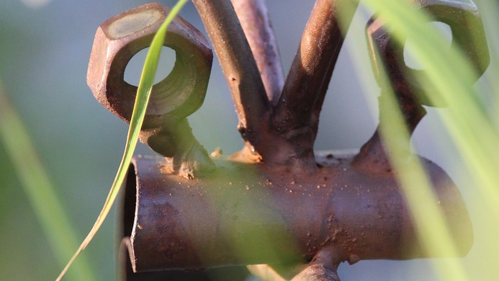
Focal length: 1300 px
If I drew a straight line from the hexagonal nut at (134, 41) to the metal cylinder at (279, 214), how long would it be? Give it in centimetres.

3.9 cm

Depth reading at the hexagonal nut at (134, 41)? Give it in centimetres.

20.0 cm

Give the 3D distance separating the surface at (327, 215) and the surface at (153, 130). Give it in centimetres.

3.3 cm

